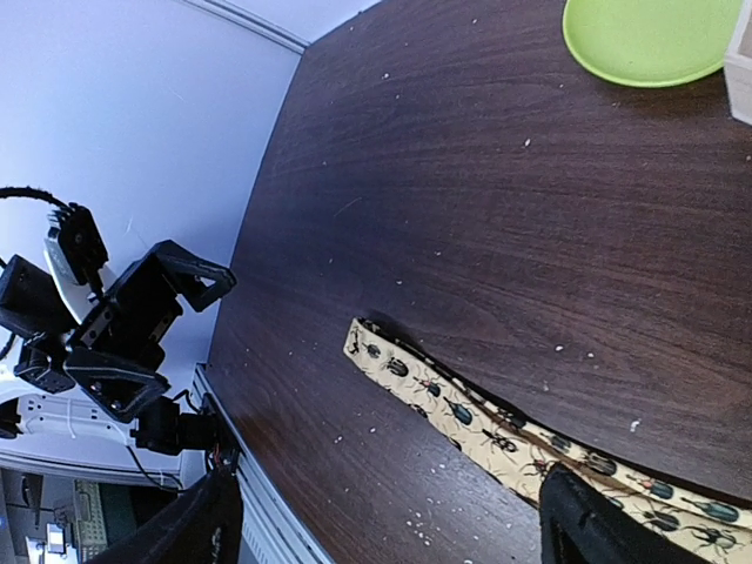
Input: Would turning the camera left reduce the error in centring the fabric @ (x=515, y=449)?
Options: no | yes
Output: no
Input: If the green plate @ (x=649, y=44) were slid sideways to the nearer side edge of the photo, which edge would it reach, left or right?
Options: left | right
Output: right
